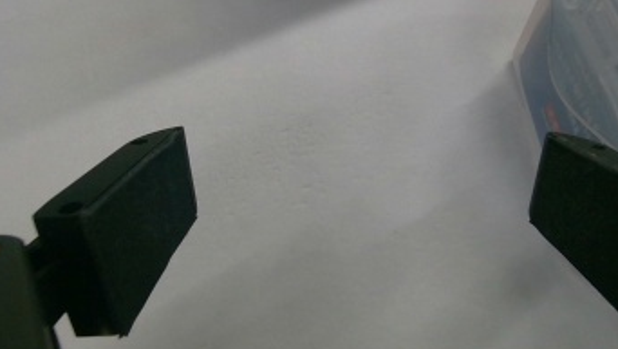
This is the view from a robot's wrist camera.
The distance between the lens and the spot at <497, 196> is 13.8 centimetres.
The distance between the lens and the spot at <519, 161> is 14.4 centimetres.
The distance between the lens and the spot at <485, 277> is 12.4 centimetres.
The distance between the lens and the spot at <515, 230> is 13.1 centimetres.
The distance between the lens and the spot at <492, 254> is 12.7 centimetres.
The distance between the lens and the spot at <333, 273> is 12.8 centimetres.
